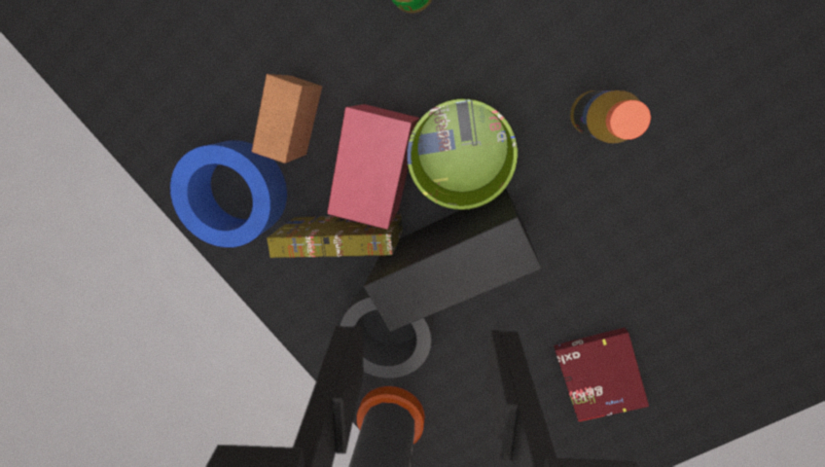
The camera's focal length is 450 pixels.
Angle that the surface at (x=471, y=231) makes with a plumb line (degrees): 0 deg
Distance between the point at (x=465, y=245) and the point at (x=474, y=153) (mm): 129 millimetres
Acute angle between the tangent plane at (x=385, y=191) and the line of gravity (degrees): 90 deg
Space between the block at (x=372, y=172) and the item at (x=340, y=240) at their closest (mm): 5 millimetres
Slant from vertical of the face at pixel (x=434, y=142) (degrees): 90 deg
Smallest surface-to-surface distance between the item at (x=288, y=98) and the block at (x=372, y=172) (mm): 49 millimetres
